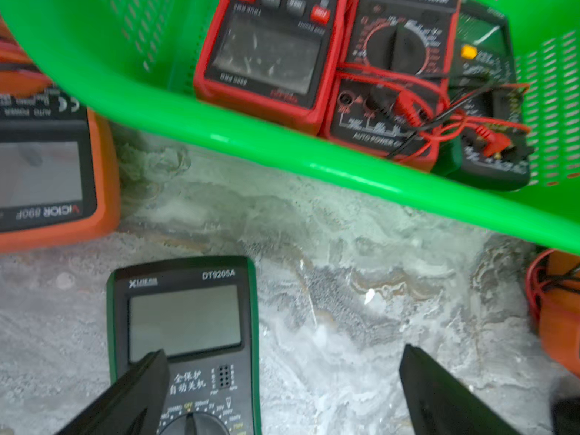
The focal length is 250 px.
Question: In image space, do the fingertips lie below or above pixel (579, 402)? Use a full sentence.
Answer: In the image, the fingertips are above pixel (579, 402).

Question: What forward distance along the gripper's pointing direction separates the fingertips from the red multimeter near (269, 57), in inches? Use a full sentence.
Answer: The gripper's remaining advance to be level with the red multimeter near (269, 57) is 4 inches.

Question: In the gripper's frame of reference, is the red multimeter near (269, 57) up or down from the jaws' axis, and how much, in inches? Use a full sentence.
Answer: The up/down move of the end effector in its own frame that lines it up with the red multimeter near (269, 57) is 4 inches up.

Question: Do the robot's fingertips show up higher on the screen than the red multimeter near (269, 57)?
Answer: No.

